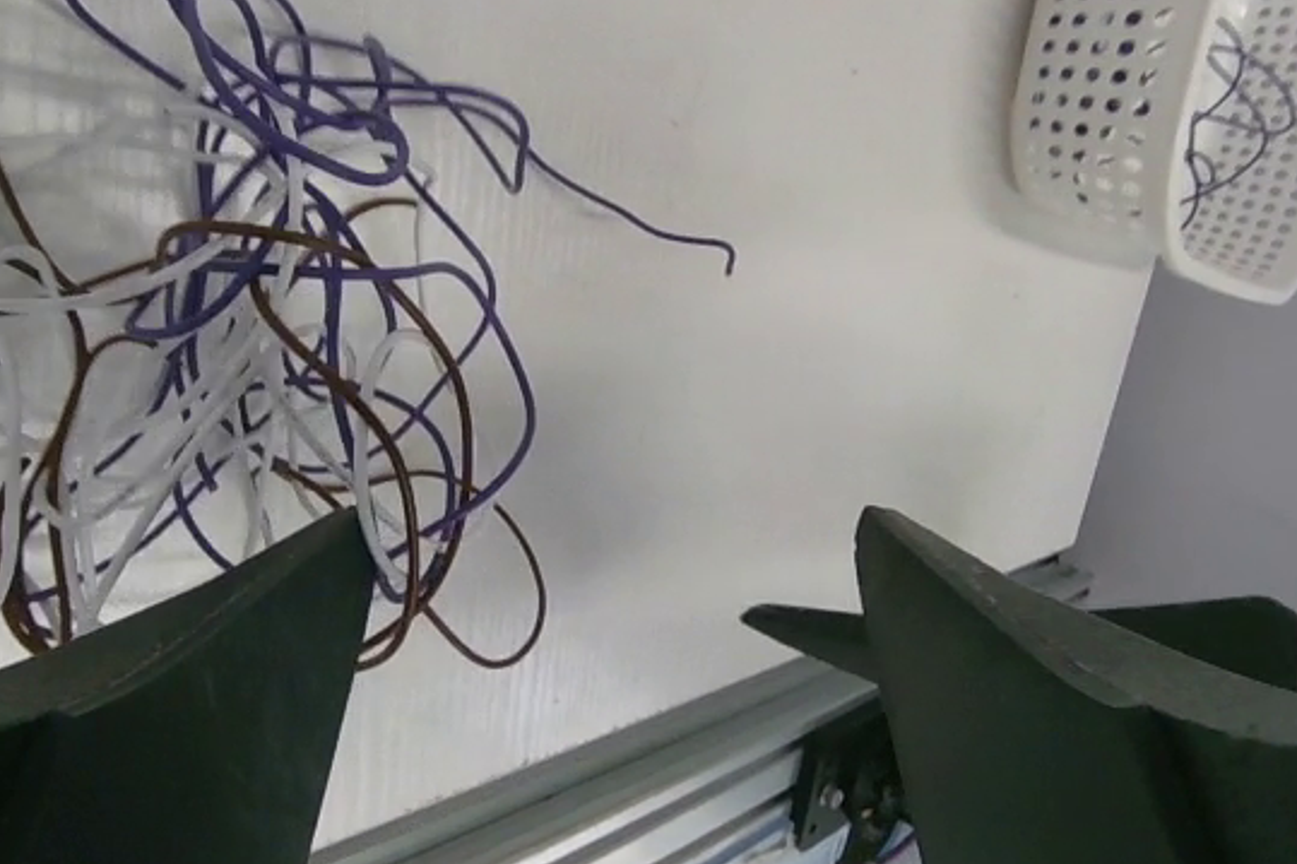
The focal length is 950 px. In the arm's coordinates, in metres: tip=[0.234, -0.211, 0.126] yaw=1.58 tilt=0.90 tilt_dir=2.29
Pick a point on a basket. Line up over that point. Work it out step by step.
Basket: pixel (1206, 42)
Going straight down, the gripper lands at: (282, 372)
Error right in the image ≈ 0.342 m
Error up in the image ≈ 0.080 m
Image right, in the arm's axes = (cos(yaw), sin(yaw)) = (cos(1.58), sin(1.58)) = (-0.009, 1.000)
Image up, in the arm's axes = (-sin(yaw), cos(yaw)) = (-1.000, -0.009)
Move = error right × image right + error up × image up = 0.342 × (-0.009, 1.000) + 0.080 × (-1.000, -0.009) = (-0.083, 0.341) m
Goal = tip + move = (0.234, -0.211) + (-0.083, 0.341) = (0.151, 0.130) m
Distance to move = √((-0.083)² + 0.341²) = 0.351 m
Already lined up (within 0.02 m)? 0.351 ≥ 0.02, so no
